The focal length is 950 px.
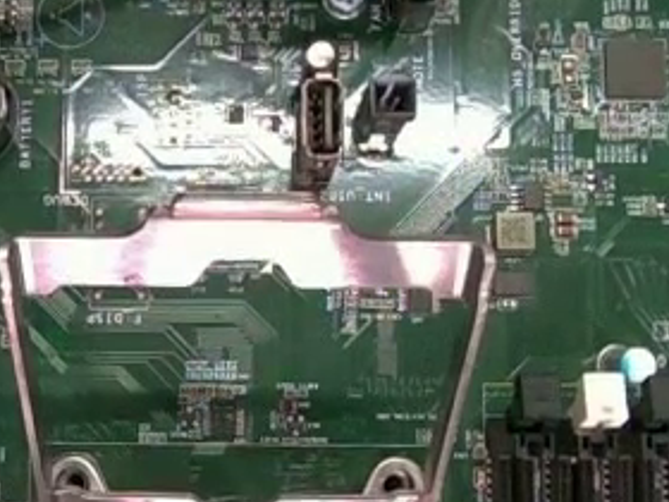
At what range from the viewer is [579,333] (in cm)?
17.3

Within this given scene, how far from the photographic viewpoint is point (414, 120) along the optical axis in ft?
0.581

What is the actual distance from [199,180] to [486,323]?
0.056 meters

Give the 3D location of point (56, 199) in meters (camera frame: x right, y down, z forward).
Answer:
(-0.050, -0.009, 0.166)

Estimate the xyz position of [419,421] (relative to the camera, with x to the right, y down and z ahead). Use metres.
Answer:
(0.014, 0.030, 0.167)

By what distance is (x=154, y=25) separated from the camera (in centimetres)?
17.5

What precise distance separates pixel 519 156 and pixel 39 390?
0.095 meters

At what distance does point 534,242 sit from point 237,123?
0.056 meters

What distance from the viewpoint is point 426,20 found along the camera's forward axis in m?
0.177

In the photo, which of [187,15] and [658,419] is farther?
[187,15]

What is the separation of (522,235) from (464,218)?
0.034 feet

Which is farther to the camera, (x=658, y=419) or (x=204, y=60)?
(x=204, y=60)

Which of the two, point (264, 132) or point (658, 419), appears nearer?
point (658, 419)

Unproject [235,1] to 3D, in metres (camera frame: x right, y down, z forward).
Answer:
(-0.019, -0.046, 0.178)

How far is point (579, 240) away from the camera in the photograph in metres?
0.176

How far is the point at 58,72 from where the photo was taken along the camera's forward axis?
0.561 ft

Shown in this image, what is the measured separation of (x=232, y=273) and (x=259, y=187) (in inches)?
0.64

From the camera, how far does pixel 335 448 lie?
0.538ft

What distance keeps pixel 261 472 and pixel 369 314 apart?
33 mm

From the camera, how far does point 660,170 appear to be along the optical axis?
0.181 meters

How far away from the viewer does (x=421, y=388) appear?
16.8 centimetres
